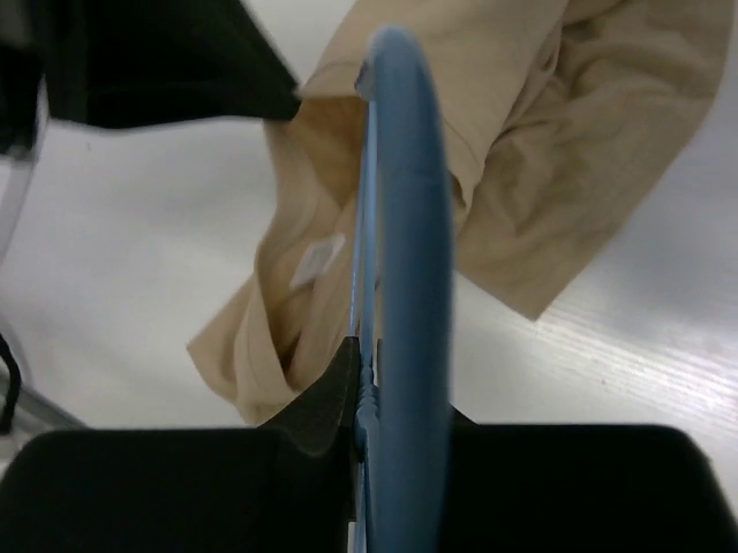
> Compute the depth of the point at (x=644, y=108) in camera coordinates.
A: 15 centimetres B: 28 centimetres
B: 28 centimetres
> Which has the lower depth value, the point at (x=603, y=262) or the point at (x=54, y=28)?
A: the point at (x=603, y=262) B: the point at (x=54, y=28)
B: the point at (x=54, y=28)
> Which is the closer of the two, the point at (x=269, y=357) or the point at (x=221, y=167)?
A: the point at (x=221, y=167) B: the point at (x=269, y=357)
B: the point at (x=269, y=357)
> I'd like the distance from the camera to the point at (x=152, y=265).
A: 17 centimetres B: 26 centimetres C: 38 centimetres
C: 38 centimetres
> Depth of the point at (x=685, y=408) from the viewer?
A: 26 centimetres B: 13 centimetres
A: 26 centimetres
